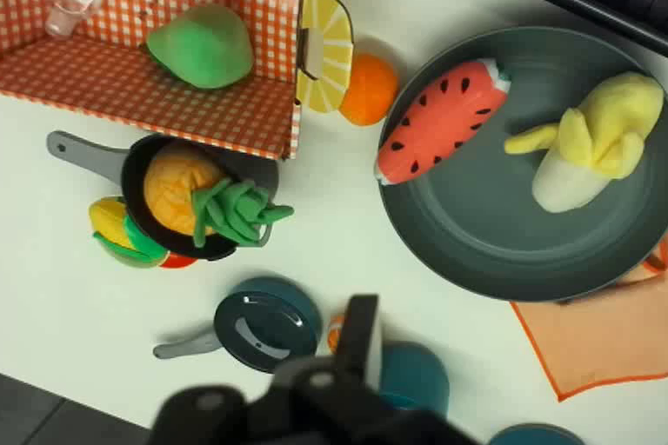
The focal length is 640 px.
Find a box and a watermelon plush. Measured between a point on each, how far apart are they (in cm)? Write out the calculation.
Box: at (116, 98), depth ≈ 49.8 cm
Watermelon plush: at (442, 122), depth ≈ 49.8 cm
Difference in the image plane ≈ 25.5 cm
Depth difference = 49.8 - 49.8 = 0.0 cm
Total distance = √(difference in the image plane² + depth difference²) = √(25.5² + 0.0²) = 25.5 cm
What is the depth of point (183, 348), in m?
0.727
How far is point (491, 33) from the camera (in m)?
0.475
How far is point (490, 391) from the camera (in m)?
0.719
